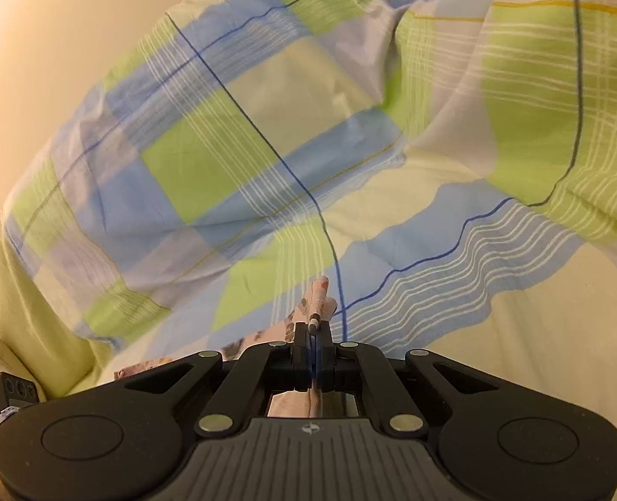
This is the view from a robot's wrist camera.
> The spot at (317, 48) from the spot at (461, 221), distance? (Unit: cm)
approximately 34.0 centimetres
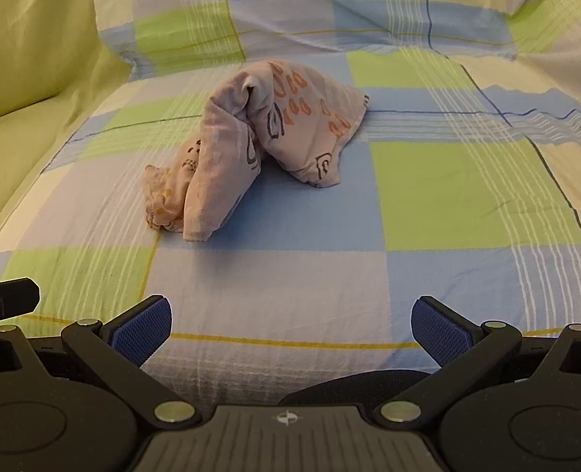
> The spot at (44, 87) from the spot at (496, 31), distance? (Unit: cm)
approximately 89.8 centimetres
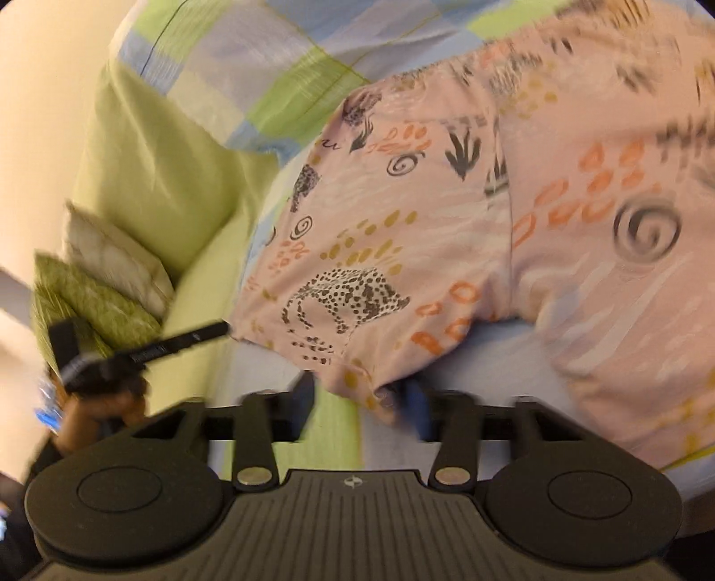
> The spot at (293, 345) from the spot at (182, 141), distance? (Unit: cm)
approximately 52.2 centimetres
